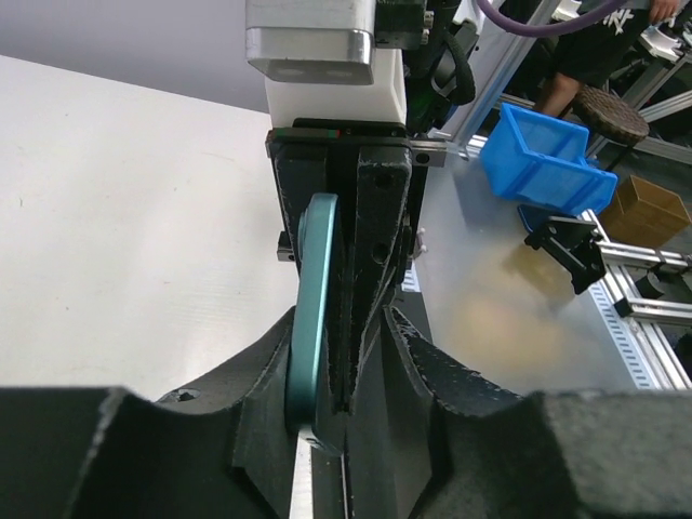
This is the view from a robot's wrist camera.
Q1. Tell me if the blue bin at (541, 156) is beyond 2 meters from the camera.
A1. no

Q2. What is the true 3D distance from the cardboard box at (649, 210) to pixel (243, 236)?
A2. 2.330 meters

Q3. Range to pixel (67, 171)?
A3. 0.543 meters

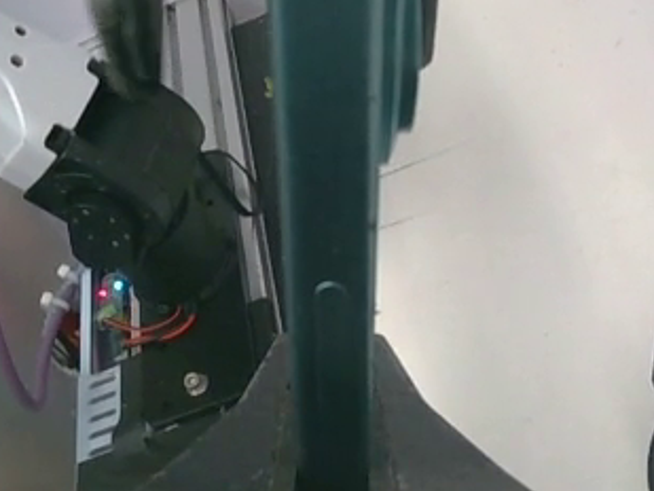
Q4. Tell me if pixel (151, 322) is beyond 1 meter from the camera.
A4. no

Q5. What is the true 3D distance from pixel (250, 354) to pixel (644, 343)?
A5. 0.209 meters

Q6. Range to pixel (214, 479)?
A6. 0.086 meters

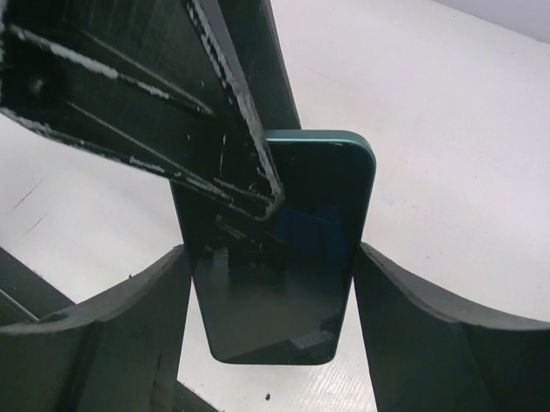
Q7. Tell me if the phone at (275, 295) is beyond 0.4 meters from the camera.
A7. no

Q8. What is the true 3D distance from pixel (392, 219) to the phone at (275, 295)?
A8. 0.302 meters

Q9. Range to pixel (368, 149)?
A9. 0.112 meters

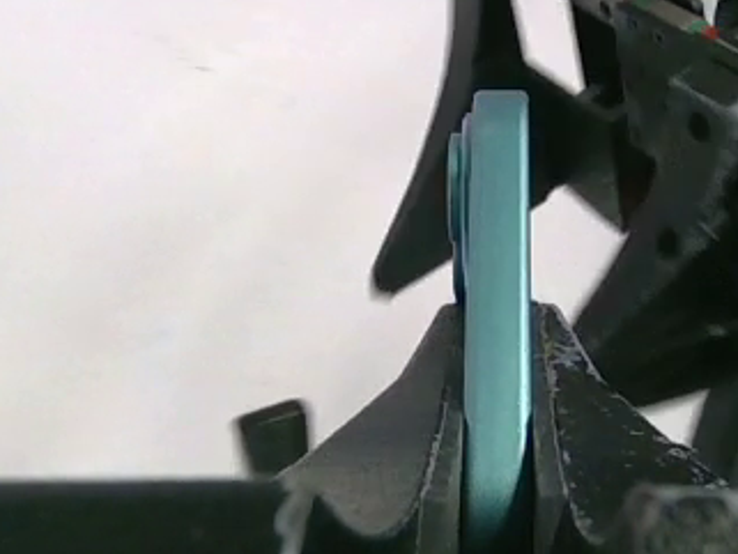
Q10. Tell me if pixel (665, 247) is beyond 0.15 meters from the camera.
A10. yes

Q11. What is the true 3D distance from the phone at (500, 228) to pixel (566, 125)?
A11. 0.198 meters

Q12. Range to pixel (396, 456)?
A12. 0.086 meters

